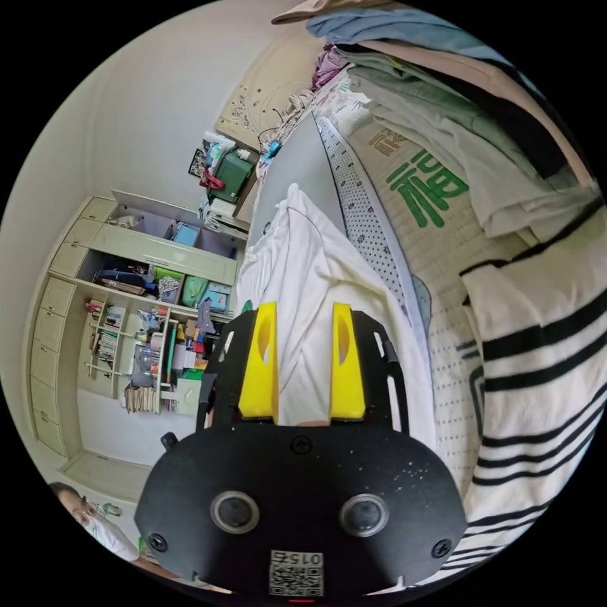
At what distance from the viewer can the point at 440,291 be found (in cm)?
13.9

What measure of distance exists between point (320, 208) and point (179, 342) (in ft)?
9.449

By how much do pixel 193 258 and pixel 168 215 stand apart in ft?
3.282

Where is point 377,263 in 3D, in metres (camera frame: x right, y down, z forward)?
(0.094, -0.053, 0.200)

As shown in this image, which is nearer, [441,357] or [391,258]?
[441,357]

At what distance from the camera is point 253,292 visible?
1.803ft

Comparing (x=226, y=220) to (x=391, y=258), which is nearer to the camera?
(x=391, y=258)

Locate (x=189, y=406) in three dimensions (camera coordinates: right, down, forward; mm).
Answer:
(-1459, 1301, 1833)

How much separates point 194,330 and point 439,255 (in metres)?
2.741

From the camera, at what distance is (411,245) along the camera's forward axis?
0.171 m

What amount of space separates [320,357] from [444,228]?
0.221 meters

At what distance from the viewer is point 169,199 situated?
82.35 inches

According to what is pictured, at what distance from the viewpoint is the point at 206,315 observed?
1860 mm

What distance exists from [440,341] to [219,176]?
2.484 meters

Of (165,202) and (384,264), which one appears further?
(165,202)

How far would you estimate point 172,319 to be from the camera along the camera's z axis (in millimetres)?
2101

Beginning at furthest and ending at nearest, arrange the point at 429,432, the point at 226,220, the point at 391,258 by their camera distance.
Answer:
the point at 226,220 → the point at 391,258 → the point at 429,432

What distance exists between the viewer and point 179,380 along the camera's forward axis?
1.873m

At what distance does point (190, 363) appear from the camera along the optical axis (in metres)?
2.285

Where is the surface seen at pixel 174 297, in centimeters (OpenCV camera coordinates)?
(-183.9, -14.2, 218.9)

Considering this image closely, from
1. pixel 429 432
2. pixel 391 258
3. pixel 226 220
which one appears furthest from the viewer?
pixel 226 220

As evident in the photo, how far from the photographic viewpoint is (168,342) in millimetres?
2054

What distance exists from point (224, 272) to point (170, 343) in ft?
4.636
